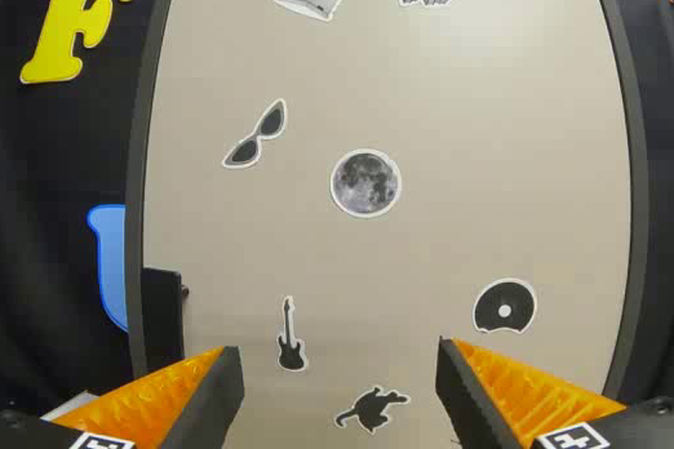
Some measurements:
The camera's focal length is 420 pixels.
(1) The moon: how wide in centimeters? Just the number.
Solution: 4.4
(2) What's the distance to the dark handle from the camera position in centimeters? Just the number.
Solution: 26.1
(3) Give me the range from the camera to the guitar. In centimeters, please. Just the number.
Solution: 25.3
